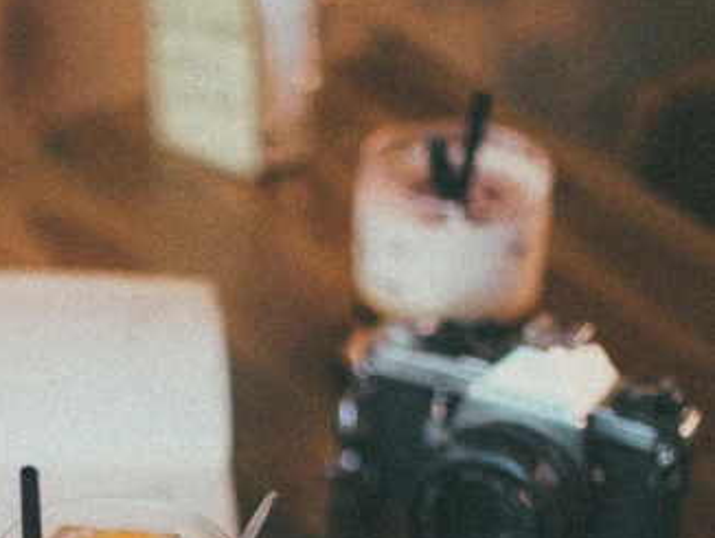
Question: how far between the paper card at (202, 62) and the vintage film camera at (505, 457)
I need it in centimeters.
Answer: roughly 37.4 centimeters

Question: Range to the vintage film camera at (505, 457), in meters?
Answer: roughly 0.980 meters

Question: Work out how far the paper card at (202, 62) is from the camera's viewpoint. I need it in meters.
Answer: roughly 1.279 meters

